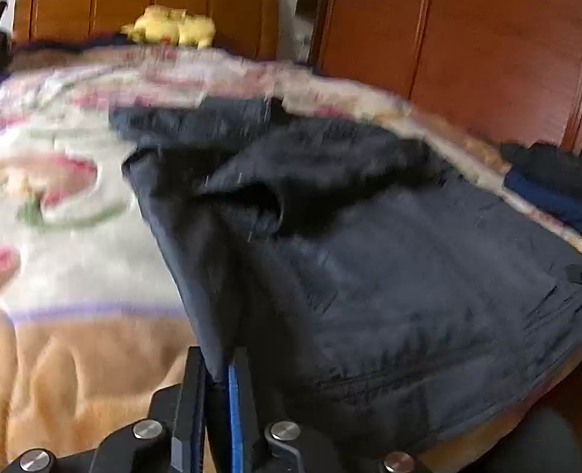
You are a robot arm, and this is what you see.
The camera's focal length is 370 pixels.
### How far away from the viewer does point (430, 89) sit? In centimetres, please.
~117.9 centimetres

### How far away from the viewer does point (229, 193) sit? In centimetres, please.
~28.7 centimetres

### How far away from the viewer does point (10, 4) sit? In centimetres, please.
~116.4 centimetres

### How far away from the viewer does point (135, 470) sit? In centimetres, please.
~5.8 centimetres

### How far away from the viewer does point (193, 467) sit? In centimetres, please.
~6.5 centimetres

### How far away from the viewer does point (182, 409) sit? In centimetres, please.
~8.2 centimetres

